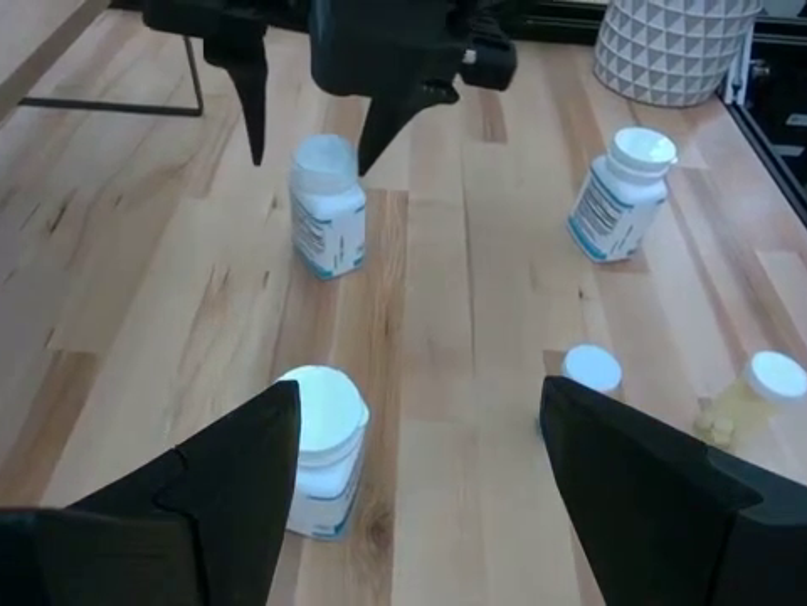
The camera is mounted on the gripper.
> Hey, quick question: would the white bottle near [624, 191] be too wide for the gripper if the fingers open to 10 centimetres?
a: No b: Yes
a
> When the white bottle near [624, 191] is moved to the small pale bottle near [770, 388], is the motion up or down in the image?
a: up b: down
b
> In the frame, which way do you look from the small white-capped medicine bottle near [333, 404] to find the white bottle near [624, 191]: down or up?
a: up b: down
a
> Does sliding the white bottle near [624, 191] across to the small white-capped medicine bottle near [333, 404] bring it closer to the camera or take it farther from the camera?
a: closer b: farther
a
